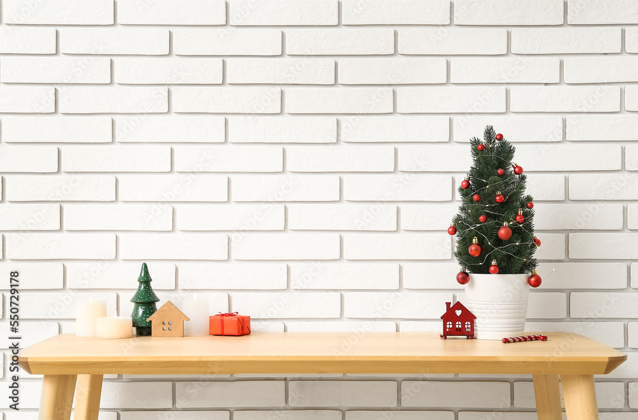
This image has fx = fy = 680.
Can you tell how far the red gift box is from the camera?

The camera is 140 centimetres from the red gift box.

What's the depth to the wooden house ornament seen at (168,321)?

The wooden house ornament seen at (168,321) sits about 138 centimetres away.

Give me the depth of the white ceramic pot.

It's 133 centimetres away.

Can you tell how far the candy cane is from the camera?

The depth is 133 centimetres.

What's the camera's distance to the spot at pixel (115,243)?

Depth: 149 centimetres.

Estimate depth: the green ceramic tree figurine.

The camera is 140 centimetres from the green ceramic tree figurine.

How far does the camera sit from the spot at pixel (67,165)?

Roughly 149 centimetres.

In this picture, how far from the camera is the spot at pixel (506,115)?

149 centimetres, roughly.

